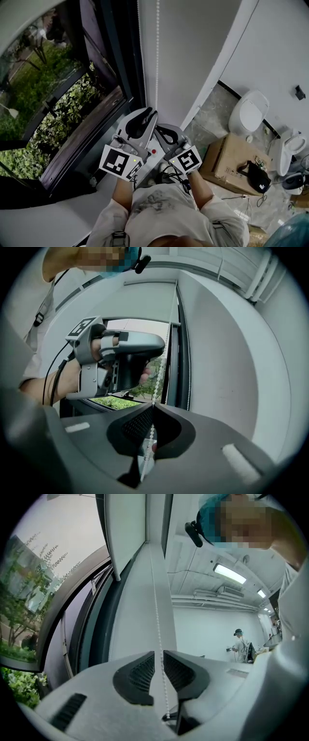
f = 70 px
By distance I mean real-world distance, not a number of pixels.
[INFO] point-to-point distance the spot at column 191, row 615–the spot at column 176, row 611: 46.6 centimetres
[INFO] the spot at column 176, row 611 depth: 202.3 centimetres
[INFO] extra camera distance the spot at column 174, row 604 compared to the spot at column 141, row 556: 147.6 centimetres
[INFO] nearest pick (the spot at column 127, row 651, the spot at column 139, row 610): The spot at column 127, row 651
[INFO] the spot at column 131, row 619 z distance from camera: 26.0 centimetres
[INFO] depth at the spot at column 191, row 615: 198.6 centimetres
